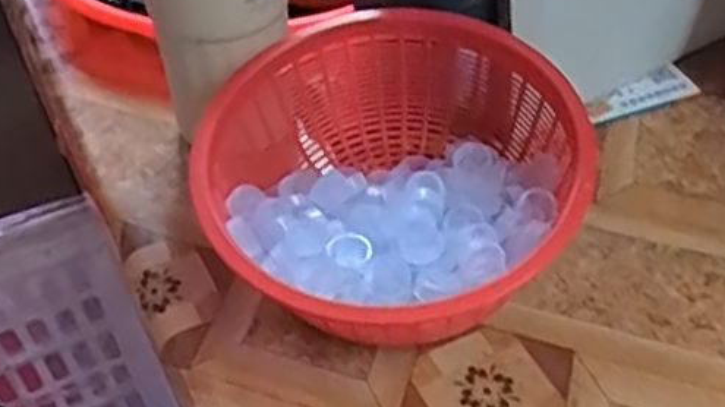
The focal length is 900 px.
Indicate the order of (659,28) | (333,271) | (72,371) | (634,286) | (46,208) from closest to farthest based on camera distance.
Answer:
(333,271) < (634,286) < (659,28) < (46,208) < (72,371)

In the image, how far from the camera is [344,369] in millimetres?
439

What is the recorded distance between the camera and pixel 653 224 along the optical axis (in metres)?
0.49

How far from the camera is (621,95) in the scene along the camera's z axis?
56.4cm

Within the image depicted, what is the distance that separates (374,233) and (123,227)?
0.16 meters

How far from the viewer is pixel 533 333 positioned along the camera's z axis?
0.45 metres

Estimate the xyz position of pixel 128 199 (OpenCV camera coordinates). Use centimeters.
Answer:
(-13.4, -0.2, 52.5)

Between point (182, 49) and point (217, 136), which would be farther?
point (182, 49)

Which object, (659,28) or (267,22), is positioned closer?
(267,22)

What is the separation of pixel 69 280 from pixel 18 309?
60 mm

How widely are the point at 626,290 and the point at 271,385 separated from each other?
18.5cm

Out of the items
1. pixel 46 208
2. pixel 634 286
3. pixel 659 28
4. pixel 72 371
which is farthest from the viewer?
pixel 72 371

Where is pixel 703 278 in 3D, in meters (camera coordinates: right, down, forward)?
(0.176, 0.039, 0.463)

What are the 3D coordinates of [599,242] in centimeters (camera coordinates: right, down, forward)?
(12.8, 2.1, 48.4)

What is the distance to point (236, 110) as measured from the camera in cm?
45.8

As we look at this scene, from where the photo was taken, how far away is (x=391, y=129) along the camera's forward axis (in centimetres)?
51.4

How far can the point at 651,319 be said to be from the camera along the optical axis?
446mm

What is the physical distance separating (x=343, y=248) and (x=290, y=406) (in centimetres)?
7.9

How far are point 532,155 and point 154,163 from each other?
228 mm

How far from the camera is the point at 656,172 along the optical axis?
52.0 cm

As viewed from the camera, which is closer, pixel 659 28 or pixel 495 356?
pixel 495 356

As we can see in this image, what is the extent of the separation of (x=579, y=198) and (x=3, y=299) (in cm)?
72.2

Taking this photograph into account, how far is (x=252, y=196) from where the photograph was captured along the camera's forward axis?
43.6cm
